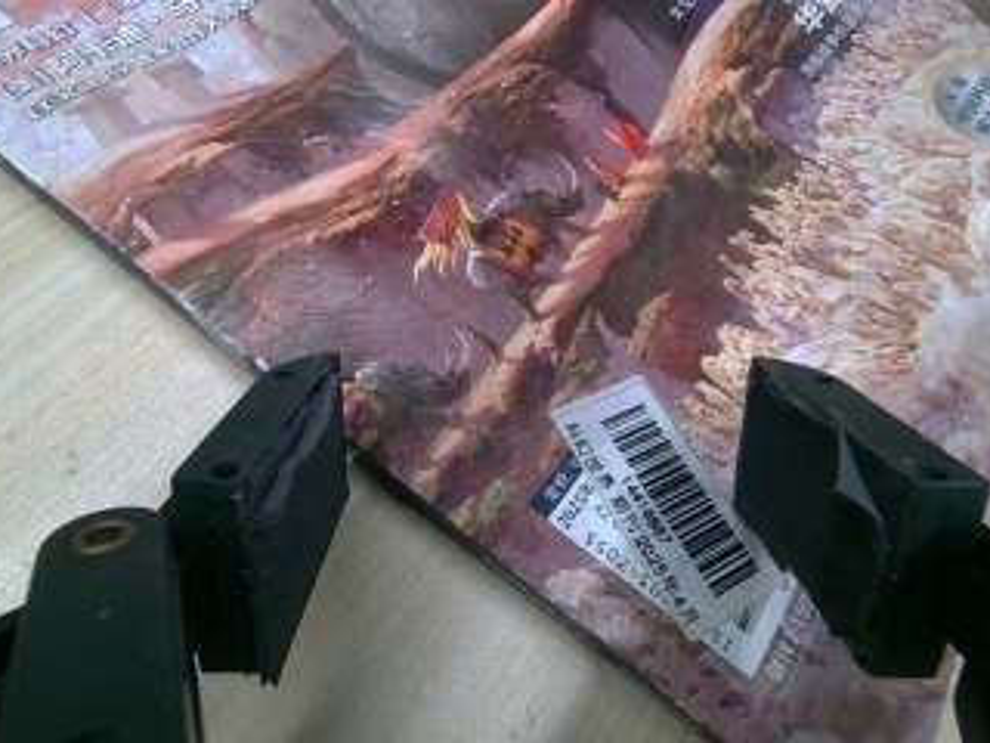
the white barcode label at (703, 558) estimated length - 41 millimeters
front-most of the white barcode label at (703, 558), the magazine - the white barcode label
